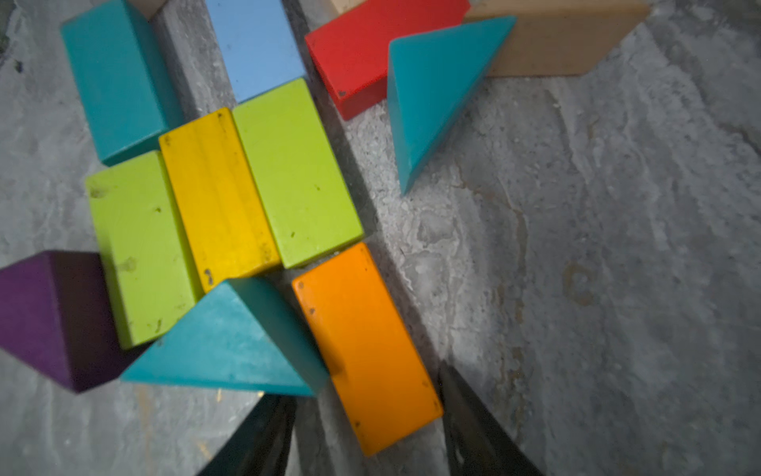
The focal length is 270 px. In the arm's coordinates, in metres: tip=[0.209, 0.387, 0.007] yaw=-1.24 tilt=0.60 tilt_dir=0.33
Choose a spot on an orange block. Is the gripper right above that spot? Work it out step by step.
Orange block: at (362, 342)
Going straight down, the gripper lands at: (370, 384)
Error right in the image ≈ -0.003 m
Error up in the image ≈ 0.017 m
Image right, in the arm's axes = (cos(yaw), sin(yaw)) = (cos(-1.24), sin(-1.24)) = (0.325, -0.946)
Image up, in the arm's axes = (-sin(yaw), cos(yaw)) = (0.946, 0.325)
Move = error right × image right + error up × image up = -0.003 × (0.325, -0.946) + 0.017 × (0.946, 0.325) = (0.015, 0.008) m
Goal = tip + move = (0.209, 0.387) + (0.015, 0.008) = (0.224, 0.395) m
Length of the move = √(0.015² + 0.008²) = 0.017 m
Lined up (within 0.02 m)? 0.017 < 0.02, so yes
